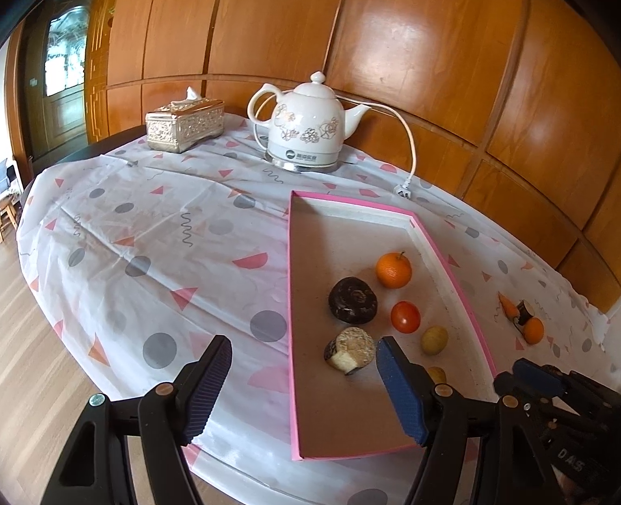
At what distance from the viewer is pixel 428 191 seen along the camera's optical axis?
1.643 ft

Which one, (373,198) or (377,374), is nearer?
(377,374)

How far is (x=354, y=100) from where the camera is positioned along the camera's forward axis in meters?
0.49

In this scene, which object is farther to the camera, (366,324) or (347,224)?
(347,224)

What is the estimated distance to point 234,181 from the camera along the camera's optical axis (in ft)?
1.23

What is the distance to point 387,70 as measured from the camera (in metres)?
0.42

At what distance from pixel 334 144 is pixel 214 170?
225 mm

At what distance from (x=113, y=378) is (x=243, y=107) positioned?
2.273ft

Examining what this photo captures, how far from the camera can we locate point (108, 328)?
15.9cm

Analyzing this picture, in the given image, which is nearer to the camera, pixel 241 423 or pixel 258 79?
pixel 241 423

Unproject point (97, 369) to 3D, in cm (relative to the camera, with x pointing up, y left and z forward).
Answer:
(-9.9, 19.0, 14.2)

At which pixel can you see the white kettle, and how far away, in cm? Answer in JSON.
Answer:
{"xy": [305, 124], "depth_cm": 40.1}

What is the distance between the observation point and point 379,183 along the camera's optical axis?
491mm

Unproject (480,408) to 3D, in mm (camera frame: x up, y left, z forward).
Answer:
(-53, -61, 60)

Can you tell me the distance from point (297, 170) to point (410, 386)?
440 mm

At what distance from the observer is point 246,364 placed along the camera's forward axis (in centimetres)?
16.9

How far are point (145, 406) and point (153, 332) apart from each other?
0.454 ft

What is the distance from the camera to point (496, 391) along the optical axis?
12.5cm
